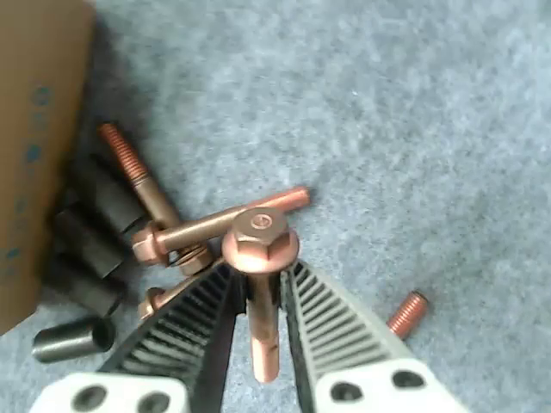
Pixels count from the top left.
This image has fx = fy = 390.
Can you estimate how far pixel column 478, row 21 is from the copper bolt at column 260, row 242?
Answer:
11.6 centimeters
For this image, determine the depth of the copper bolt at column 260, row 242.
Answer:
10.5 centimeters
Distance, pixel column 420, row 340 to pixel column 543, row 338?
Answer:
5.3 centimeters
How far into the scene is pixel column 543, row 338, counting from the camera?
Answer:
17.2 centimeters
Let me know the depth of pixel column 420, row 340.
Answer:
17.9 centimeters
